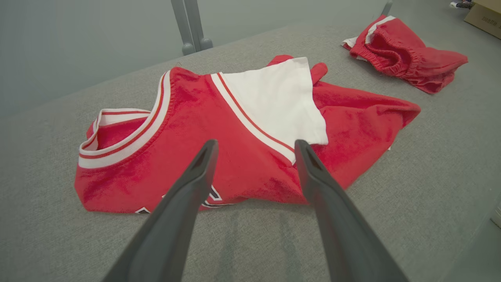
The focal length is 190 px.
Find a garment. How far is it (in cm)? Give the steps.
Pixel: (256, 109)
Endpoints: (85, 141), (408, 123)
Span in pixels = √((408 − 85)² + (141 − 123)²) = 324 px
Actual span ≈ 39.0 cm
Depth = focal length × actual span ÷ span in pixels = 190 × 39.0 ÷ 324 = 22.9 cm
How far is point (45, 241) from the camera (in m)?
0.17
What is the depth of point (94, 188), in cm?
18.1
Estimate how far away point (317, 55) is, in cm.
36.0
